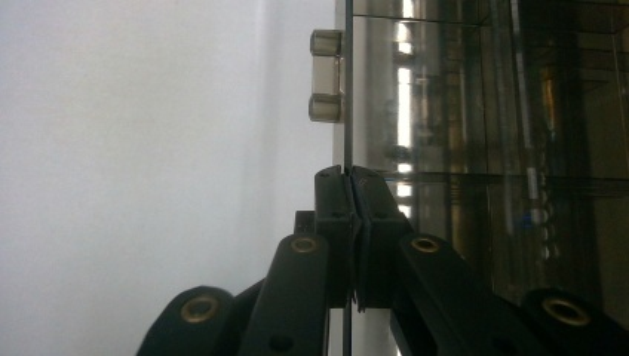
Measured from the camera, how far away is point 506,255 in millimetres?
193

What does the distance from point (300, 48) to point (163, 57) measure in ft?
0.285

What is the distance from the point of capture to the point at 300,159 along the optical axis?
20.1cm

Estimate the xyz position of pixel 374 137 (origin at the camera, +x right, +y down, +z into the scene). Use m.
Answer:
(0.039, -0.026, 0.207)

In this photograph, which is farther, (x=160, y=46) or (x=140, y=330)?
(x=160, y=46)

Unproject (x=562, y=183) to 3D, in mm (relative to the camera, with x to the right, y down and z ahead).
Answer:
(152, 3, 196)

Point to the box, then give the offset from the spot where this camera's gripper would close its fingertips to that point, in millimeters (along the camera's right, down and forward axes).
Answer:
[481, 111], offset (99, -49, 94)

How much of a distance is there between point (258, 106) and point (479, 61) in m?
0.147

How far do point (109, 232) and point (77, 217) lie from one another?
0.020 metres

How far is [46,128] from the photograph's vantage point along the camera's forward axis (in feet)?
0.628

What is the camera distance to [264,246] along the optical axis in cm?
19.2

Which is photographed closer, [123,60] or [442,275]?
[442,275]

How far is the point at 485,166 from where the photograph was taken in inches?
7.91

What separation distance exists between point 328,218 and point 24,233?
0.199 m

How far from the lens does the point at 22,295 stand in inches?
7.00

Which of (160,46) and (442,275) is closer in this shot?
(442,275)

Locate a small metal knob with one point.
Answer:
[325,107]

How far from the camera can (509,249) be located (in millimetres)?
193

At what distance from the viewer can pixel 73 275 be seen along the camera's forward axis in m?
0.181
